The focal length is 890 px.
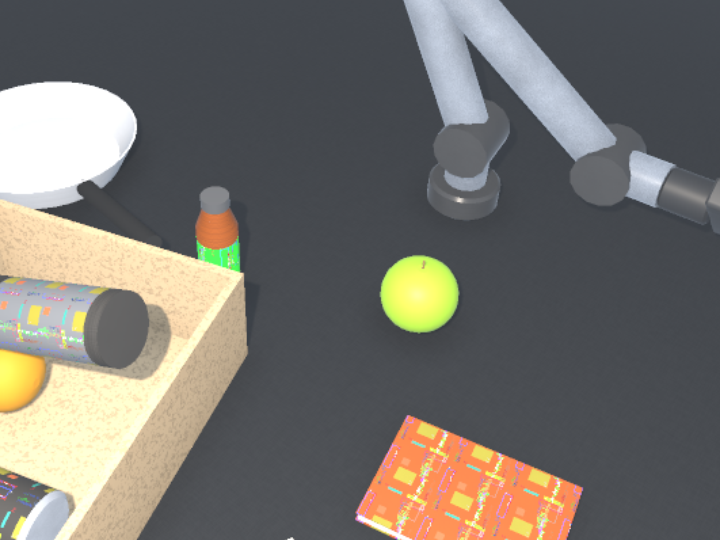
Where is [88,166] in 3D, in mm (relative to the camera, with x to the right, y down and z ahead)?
(-353, -135, 1145)

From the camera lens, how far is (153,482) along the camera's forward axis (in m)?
0.79

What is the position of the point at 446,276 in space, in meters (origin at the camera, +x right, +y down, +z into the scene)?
(0.091, 0.006, 0.943)

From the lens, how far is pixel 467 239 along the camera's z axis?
1.09 meters

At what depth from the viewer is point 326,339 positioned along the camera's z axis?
0.96m

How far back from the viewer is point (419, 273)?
36.81 inches

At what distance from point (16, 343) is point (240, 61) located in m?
0.70

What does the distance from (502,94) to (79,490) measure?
830 mm

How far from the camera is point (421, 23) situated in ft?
3.22

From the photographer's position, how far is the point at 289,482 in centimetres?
83.9

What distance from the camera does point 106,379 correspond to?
0.91 metres

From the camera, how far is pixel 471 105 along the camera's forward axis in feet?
3.38

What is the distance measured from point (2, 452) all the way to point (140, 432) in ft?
0.65
